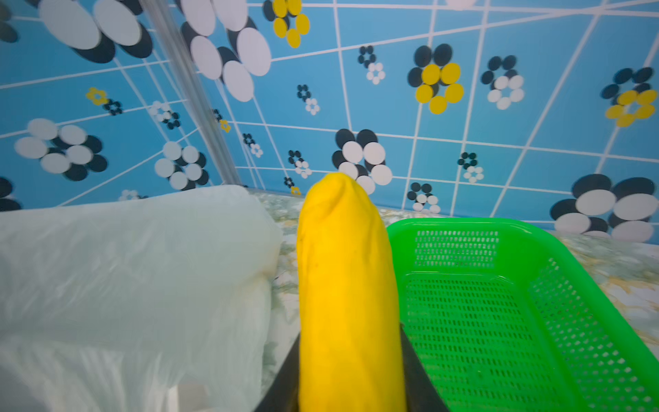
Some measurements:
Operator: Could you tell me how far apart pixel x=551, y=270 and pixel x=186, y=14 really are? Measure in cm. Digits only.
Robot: 87
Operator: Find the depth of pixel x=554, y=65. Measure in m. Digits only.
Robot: 0.37
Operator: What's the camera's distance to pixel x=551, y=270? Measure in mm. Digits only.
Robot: 327
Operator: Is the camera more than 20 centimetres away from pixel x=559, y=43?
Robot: Yes
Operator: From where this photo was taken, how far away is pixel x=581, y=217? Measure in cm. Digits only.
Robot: 47
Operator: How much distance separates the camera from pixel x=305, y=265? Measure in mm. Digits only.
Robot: 74
